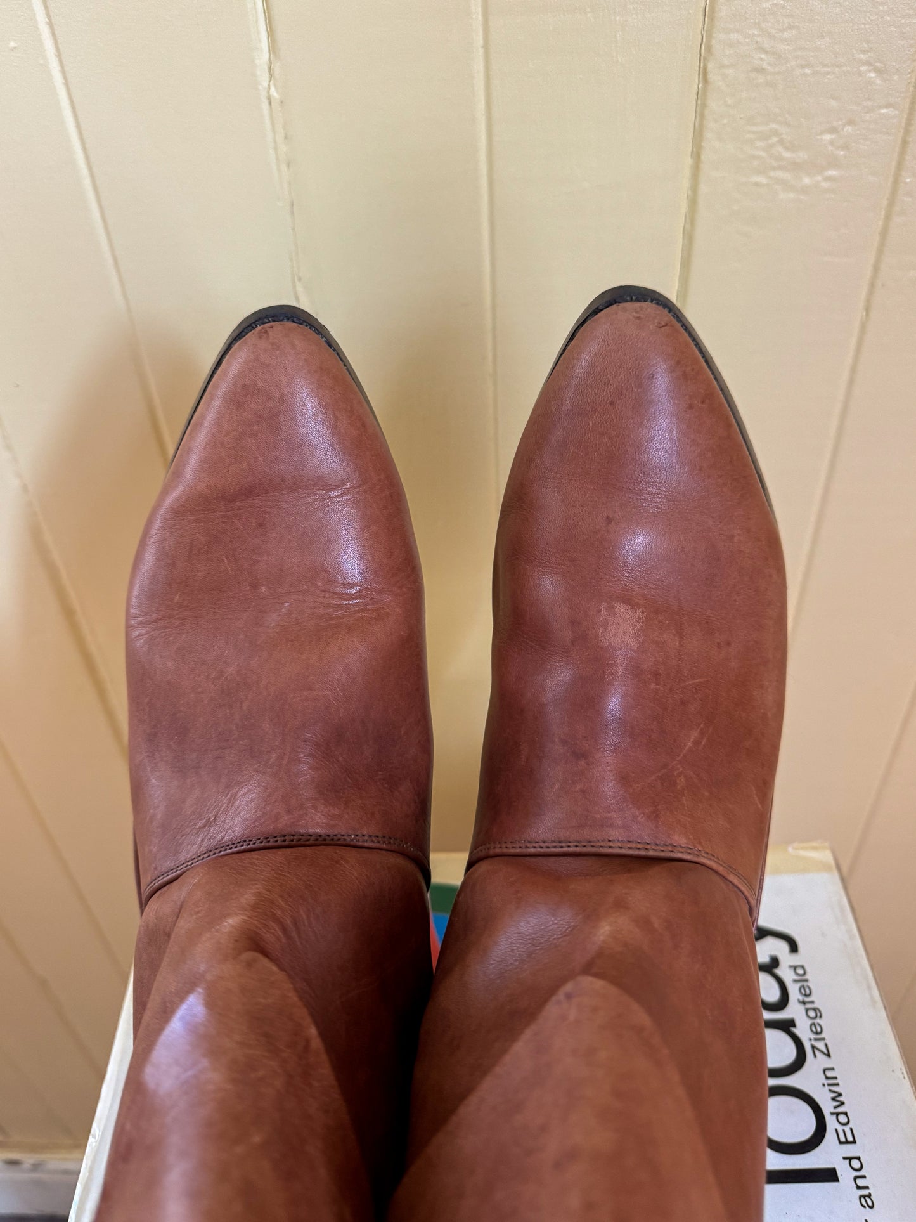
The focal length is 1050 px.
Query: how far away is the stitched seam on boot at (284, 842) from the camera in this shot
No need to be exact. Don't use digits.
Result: thirty-three centimetres
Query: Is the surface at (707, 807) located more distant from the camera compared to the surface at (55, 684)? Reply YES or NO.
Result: NO
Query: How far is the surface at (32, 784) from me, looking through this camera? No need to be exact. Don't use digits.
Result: forty-four centimetres
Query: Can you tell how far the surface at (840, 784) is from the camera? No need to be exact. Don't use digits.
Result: forty-six centimetres
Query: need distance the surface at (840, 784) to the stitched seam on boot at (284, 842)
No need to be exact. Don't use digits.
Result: twenty-six centimetres
